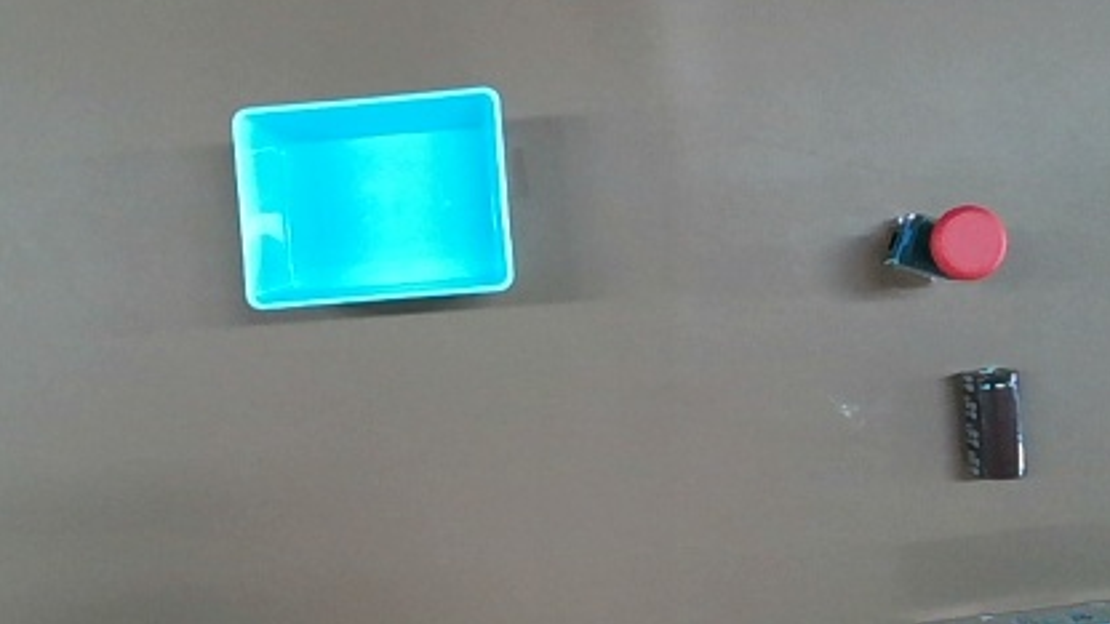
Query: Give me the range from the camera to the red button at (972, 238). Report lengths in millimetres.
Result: about 532 mm
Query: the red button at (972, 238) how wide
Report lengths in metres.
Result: about 0.039 m
